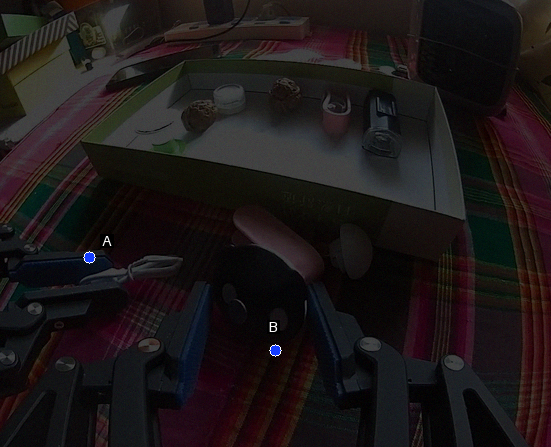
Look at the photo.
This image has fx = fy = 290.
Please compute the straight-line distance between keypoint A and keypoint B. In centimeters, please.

10.5 centimetres

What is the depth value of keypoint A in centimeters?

12.8 centimetres

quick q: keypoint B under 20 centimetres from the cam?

yes

